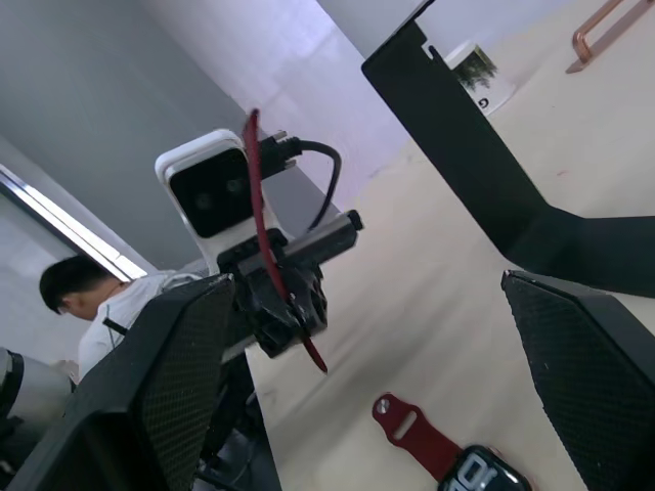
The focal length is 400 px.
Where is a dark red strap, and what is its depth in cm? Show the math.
Pixel: (428, 445)
Edges: (403, 447), (426, 419)
Apparent size = √((426 - 403)² + (447 - 419)²) = 36 px
Physical size ≈ 2.2 cm
Depth = focal length · physical size / apparent size = 400 · 2.2 / 36 = 24.4 cm
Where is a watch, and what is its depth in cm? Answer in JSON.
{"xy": [476, 467], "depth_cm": 18.8}
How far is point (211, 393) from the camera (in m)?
0.084
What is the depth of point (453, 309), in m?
0.306
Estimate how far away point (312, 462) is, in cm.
29.5
